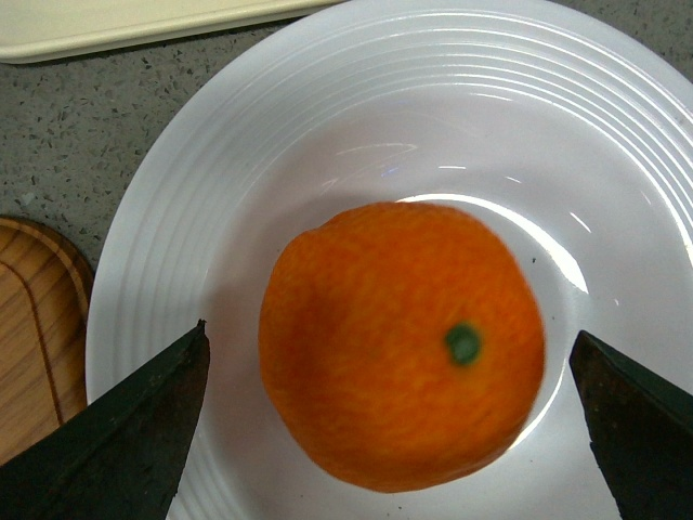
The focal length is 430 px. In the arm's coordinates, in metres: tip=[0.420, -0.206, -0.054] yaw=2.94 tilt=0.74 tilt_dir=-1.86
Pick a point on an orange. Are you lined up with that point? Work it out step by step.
Orange: at (400, 345)
Spot straight below the gripper: (389, 344)
Error right in the picture ≈ -0.002 m
Error up in the picture ≈ 0.000 m
Picture right, in the arm's axes = (cos(yaw), sin(yaw)) = (cos(2.94), sin(2.94)) = (-0.980, 0.200)
Picture up, in the arm's axes = (-sin(yaw), cos(yaw)) = (-0.200, -0.980)
Move = error right × picture right + error up × picture up = -0.002 × (-0.980, 0.200) + 0.000 × (-0.200, -0.980) = (0.002, 0.000) m
Target = tip + move = (0.420, -0.206) + (0.002, 0.000) = (0.422, -0.206) m
Length of the move = √(0.002² + 0.000²) = 0.002 m
Lined up (within 0.02 m)? 0.002 < 0.02, so yes
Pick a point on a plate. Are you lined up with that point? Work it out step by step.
Plate: at (324, 141)
Spot straight below the gripper: (389, 344)
Error right in the picture ≈ -0.017 m
Error up in the picture ≈ 0.062 m
Picture right, in the arm's axes = (cos(yaw), sin(yaw)) = (cos(2.94), sin(2.94)) = (-0.980, 0.200)
Picture up, in the arm's axes = (-sin(yaw), cos(yaw)) = (-0.200, -0.980)
Move = error right × picture right + error up × picture up = -0.017 × (-0.980, 0.200) + 0.062 × (-0.200, -0.980) = (0.004, -0.064) m
Target = tip + move = (0.420, -0.206) + (0.004, -0.064) = (0.424, -0.270) m
Length of the move = √(0.004² + (-0.064)²) = 0.064 m
Lined up (within 0.02 m)? 0.064 ≥ 0.02, so no
